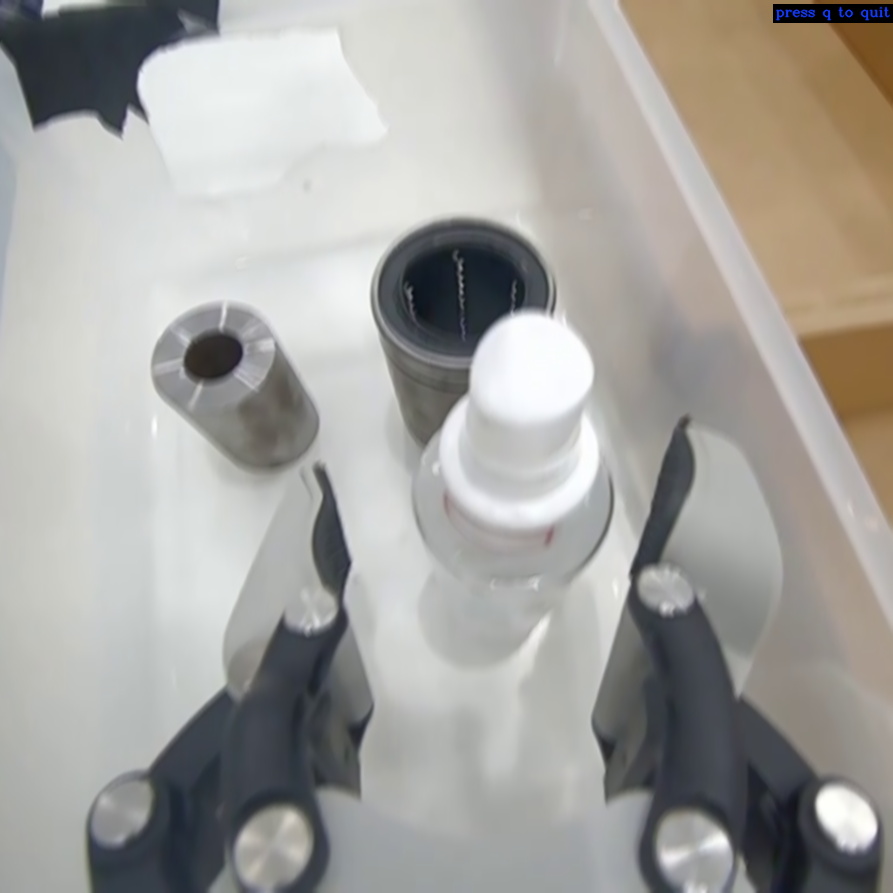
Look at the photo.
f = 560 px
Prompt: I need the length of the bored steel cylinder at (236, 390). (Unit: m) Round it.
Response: 0.06 meters

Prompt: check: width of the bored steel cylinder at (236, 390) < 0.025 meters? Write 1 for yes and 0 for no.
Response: 0

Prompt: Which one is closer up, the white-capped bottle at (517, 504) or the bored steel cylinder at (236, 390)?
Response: the white-capped bottle

